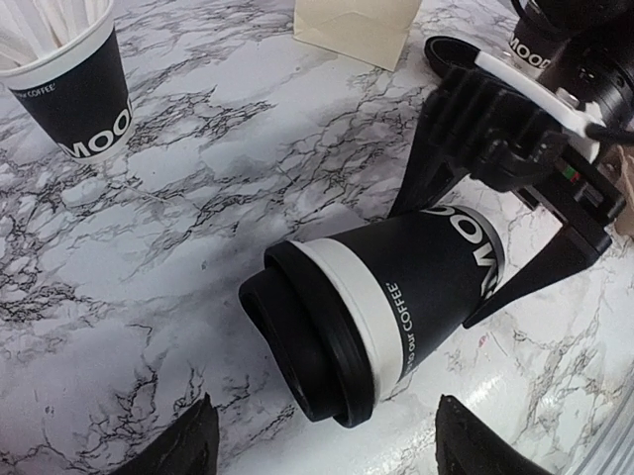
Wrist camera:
Along the approach axis only, how far from the fingertips to the cup at (73, 89)? A rough figure will do. approx. 10 cm
What move in the plane at right angles to the fingers makes the tool tip face the cup at (73, 89) head-on? A rough figure will do. left 15 cm, up 11 cm
